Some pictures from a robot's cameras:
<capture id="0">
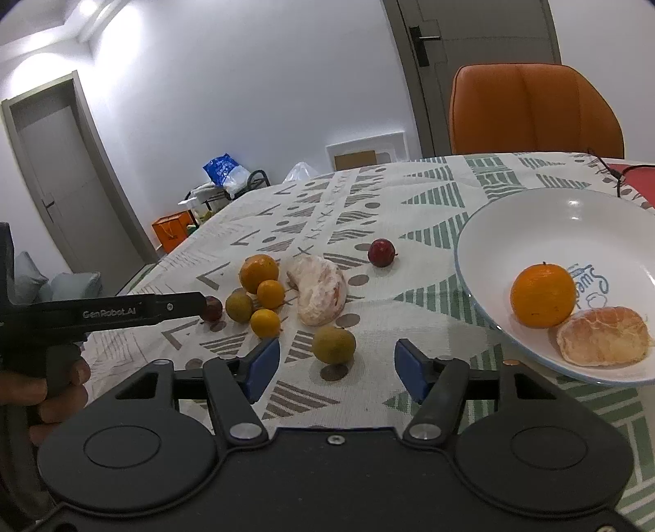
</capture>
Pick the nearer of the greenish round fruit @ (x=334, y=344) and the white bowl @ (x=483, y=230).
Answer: The greenish round fruit.
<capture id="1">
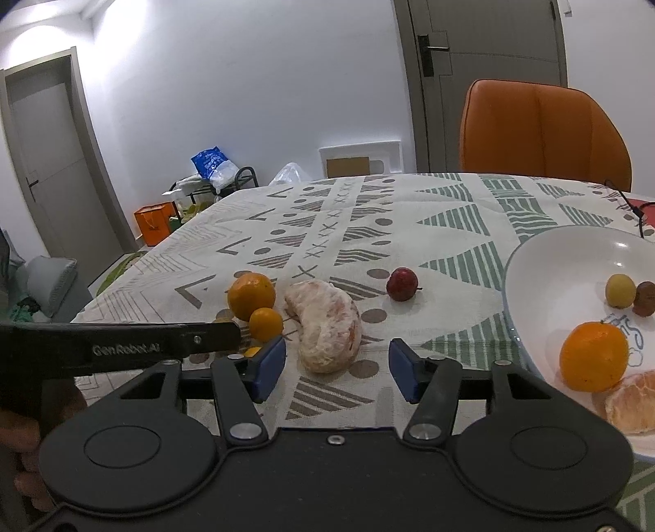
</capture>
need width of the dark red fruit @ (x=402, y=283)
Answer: 2.3 centimetres.
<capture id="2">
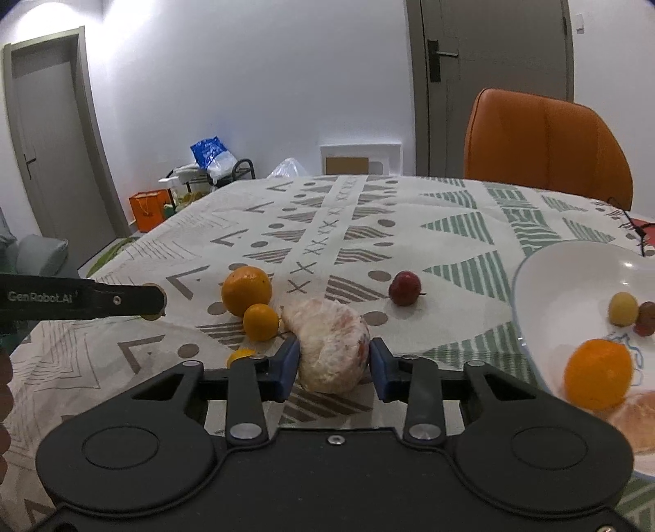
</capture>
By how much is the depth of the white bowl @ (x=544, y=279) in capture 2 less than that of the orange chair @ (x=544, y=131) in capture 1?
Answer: 37.5 centimetres.
